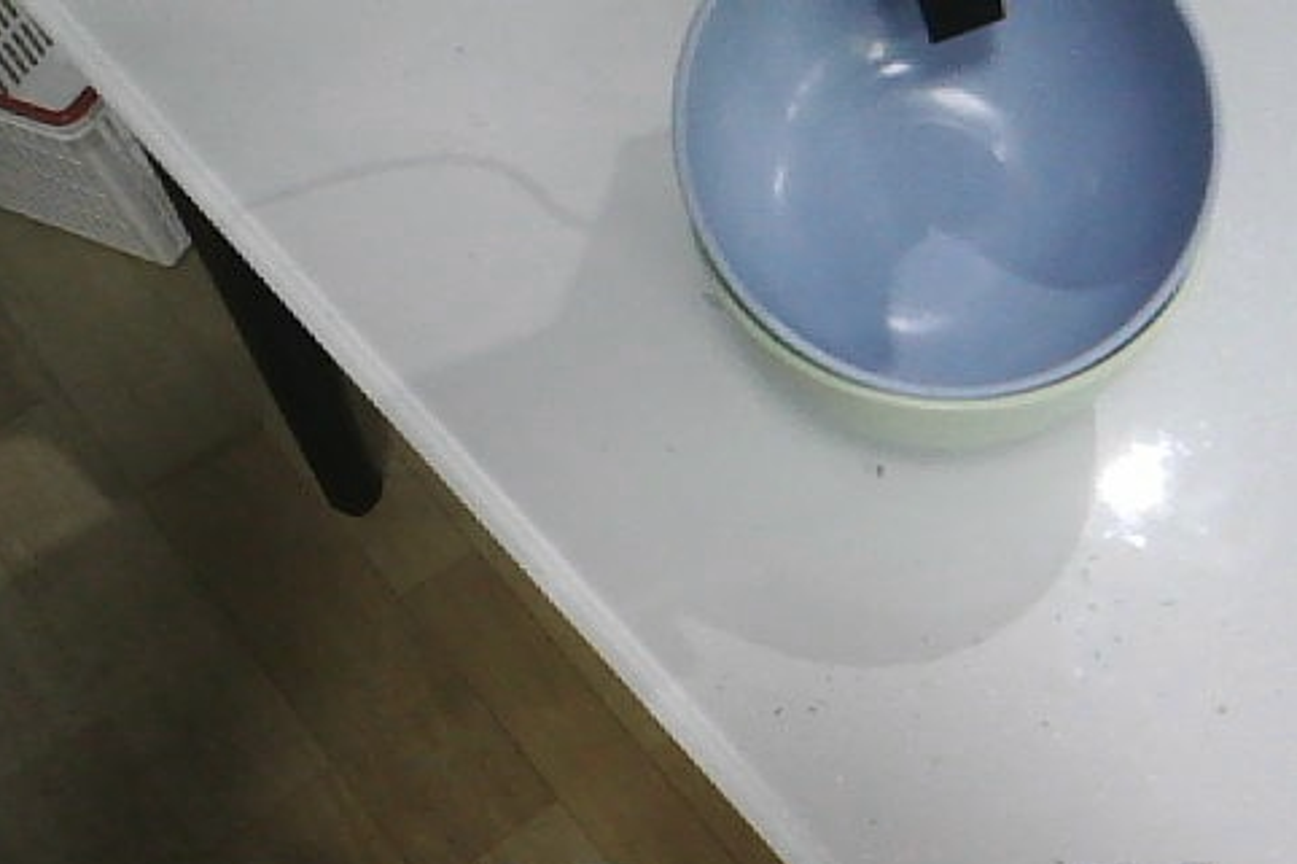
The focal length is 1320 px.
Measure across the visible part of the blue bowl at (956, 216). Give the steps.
True size ≈ 13.4 cm
Edge pixels: (687, 200), (1206, 200)
Size in pixels = 1206 - 687 = 519 px
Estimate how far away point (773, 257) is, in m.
0.372
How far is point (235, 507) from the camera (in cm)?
125.7
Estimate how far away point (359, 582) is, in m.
1.227
